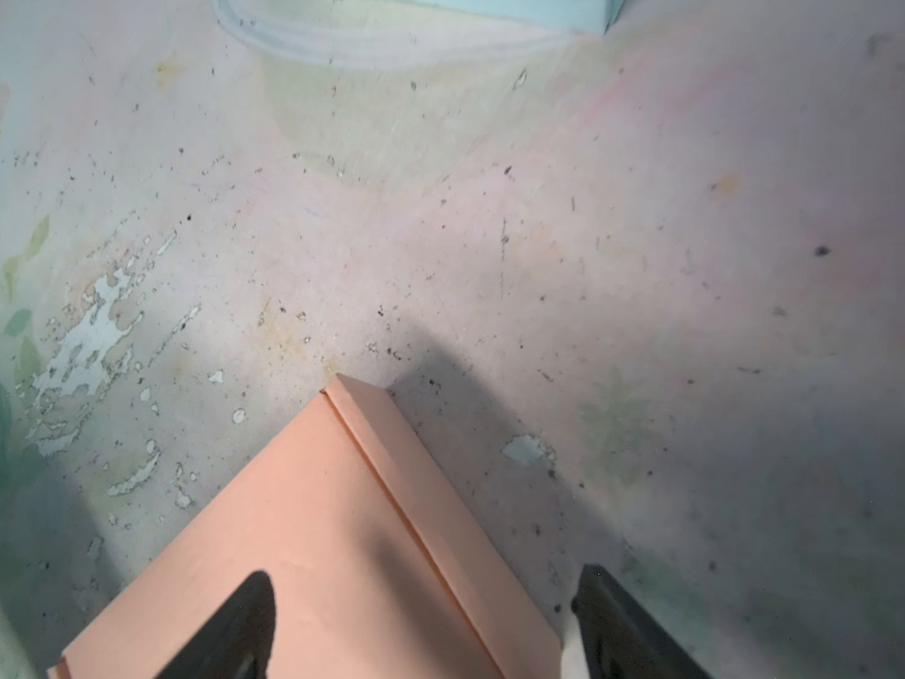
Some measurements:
Q: Need the left-right offset of the peach paper box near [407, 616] wrt the fingertips. [m]
A: left: 0.002
Q: What advance is still needed to bring the fingertips level with the peach paper box in m? Number only.
A: 0.008
